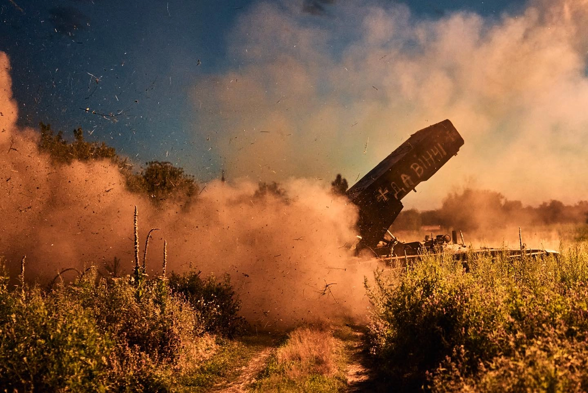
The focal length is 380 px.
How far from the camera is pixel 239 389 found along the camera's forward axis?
8.88 m

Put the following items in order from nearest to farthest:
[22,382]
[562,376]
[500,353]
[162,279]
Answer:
[562,376], [500,353], [22,382], [162,279]

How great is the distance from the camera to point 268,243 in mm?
15469

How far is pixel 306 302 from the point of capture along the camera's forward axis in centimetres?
1503

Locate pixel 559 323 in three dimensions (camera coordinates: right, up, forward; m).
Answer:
(4.42, -2.11, 6.25)

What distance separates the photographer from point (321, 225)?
625 inches

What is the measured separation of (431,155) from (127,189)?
52.7ft

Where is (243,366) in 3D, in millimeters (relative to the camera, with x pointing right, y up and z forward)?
(-1440, -4800, 10633)

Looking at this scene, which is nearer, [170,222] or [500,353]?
[500,353]

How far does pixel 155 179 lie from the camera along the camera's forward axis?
124 ft

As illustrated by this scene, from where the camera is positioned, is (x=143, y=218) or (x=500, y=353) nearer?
(x=500, y=353)

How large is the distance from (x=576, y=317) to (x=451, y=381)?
2548 millimetres

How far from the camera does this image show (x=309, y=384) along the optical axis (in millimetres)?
8477

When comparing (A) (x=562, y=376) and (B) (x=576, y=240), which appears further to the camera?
(B) (x=576, y=240)

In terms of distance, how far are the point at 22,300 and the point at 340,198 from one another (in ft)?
38.0

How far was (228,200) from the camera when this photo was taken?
16.5 m

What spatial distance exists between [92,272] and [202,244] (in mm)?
5331

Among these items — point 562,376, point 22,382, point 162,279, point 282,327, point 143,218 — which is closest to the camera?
point 562,376

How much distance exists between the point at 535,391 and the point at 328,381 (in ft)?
17.0

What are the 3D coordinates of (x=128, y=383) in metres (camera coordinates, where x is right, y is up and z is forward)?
(-3.61, -4.08, 8.20)

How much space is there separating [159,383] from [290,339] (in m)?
4.87

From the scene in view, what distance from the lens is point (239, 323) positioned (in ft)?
45.2

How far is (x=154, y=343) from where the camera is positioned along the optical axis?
9508 millimetres
